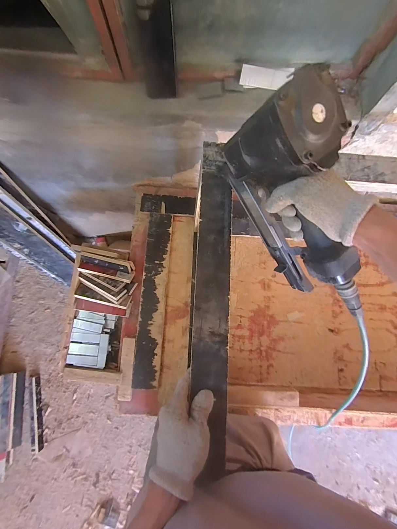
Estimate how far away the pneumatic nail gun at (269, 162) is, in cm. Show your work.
Opposite edges: (294, 72), (310, 291)
Physical size ~ 35.5 cm
Size in pixels = sqrt((310 - 294)**2 + (291 - 72)**2) = 220 px
Focal length ~ 230 px
Distance = focal length * physical size / size in pixels = 230 * 35.5 / 220 = 37.1 cm
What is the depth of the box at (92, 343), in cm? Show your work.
Opposite edges: (92, 312), (93, 381)
Physical size ~ 23.5 cm
Size in pixels = sqrt((93 - 92)**2 + (381 - 312)**2) = 69 px
Distance = focal length * physical size / size in pixels = 230 * 23.5 / 69 = 78.3 cm
